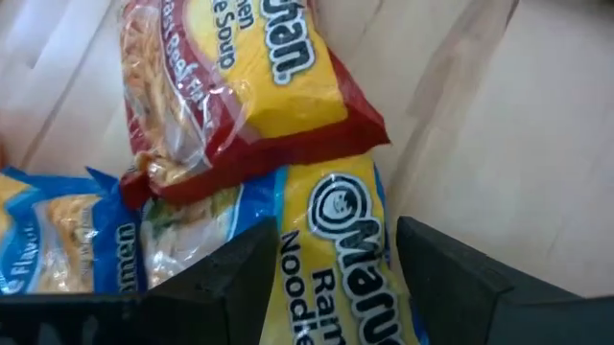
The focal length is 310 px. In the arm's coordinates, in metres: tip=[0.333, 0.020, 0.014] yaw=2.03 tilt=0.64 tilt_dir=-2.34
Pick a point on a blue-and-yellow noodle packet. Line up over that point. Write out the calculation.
Blue-and-yellow noodle packet: pixel (335, 259)
Spot straight below the gripper: (338, 229)
Offset right in the image ≈ 0.000 m
Offset up in the image ≈ -0.010 m
Image right, in the arm's axes = (cos(yaw), sin(yaw)) = (cos(2.03), sin(2.03)) = (-0.443, 0.896)
Image up, in the arm's axes = (-sin(yaw), cos(yaw)) = (-0.896, -0.443)
Move = offset right · image right + offset up · image up = 0.000 · (-0.443, 0.896) + (-0.010) · (-0.896, -0.443) = (0.009, 0.004) m
Goal = tip + move = (0.333, 0.020) + (0.009, 0.004) = (0.342, 0.024) m
Distance to move = √(0.009² + 0.004²) = 0.010 m
Lined up already (within 0.02 m)? 0.010 < 0.02, so yes
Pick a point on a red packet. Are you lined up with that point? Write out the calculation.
Red packet: pixel (240, 86)
Spot straight below the gripper: (338, 229)
Offset right in the image ≈ -0.030 m
Offset up in the image ≈ 0.048 m
Image right, in the arm's axes = (cos(yaw), sin(yaw)) = (cos(2.03), sin(2.03)) = (-0.443, 0.896)
Image up, in the arm's axes = (-sin(yaw), cos(yaw)) = (-0.896, -0.443)
Move = offset right · image right + offset up · image up = -0.030 · (-0.443, 0.896) + 0.048 · (-0.896, -0.443) = (-0.030, -0.048) m
Goal = tip + move = (0.333, 0.020) + (-0.030, -0.048) = (0.303, -0.028) m
Distance to move = √((-0.030)² + (-0.048)²) = 0.057 m
Lined up (within 0.02 m)? 0.057 ≥ 0.02, so no
